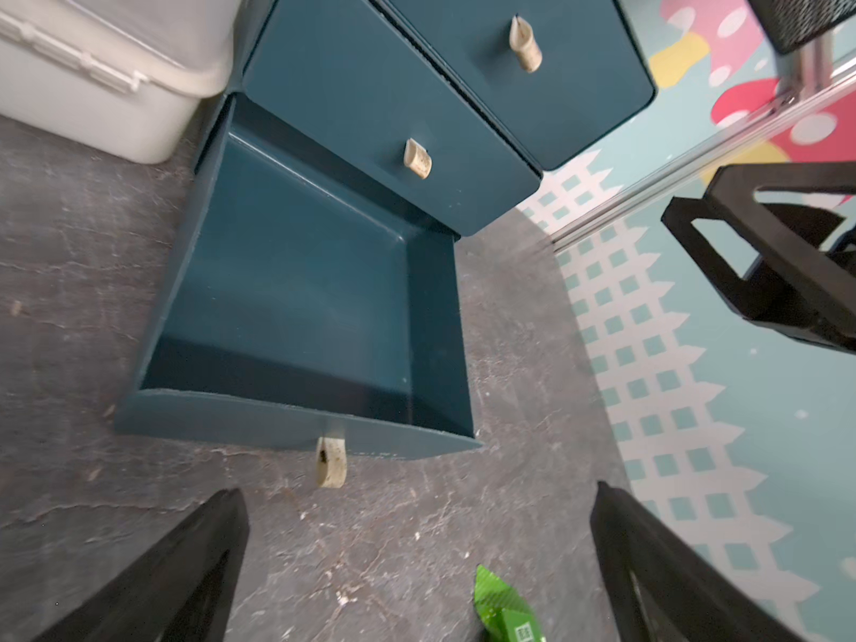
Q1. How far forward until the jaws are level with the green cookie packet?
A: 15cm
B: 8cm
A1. B

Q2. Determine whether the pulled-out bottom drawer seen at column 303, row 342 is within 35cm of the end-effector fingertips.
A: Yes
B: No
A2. A

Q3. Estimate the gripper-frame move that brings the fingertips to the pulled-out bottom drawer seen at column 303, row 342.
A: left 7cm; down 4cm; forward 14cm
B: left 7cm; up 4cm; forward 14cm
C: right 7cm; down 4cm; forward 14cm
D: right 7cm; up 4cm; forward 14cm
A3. A

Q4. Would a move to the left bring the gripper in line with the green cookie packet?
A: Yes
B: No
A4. B

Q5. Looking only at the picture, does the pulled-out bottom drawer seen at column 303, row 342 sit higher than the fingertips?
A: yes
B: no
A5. A

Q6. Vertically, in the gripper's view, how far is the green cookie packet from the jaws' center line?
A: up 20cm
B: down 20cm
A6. B

